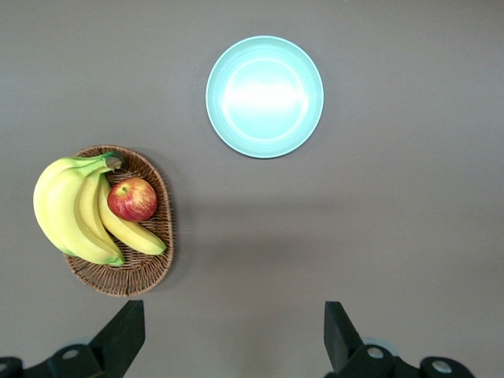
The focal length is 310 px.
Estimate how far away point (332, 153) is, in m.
0.551
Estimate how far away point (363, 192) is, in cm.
56.3
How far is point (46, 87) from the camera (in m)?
0.531
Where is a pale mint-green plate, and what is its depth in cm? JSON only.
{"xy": [265, 96], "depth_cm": 52.5}
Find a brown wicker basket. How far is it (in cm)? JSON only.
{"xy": [127, 272], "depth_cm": 57.5}
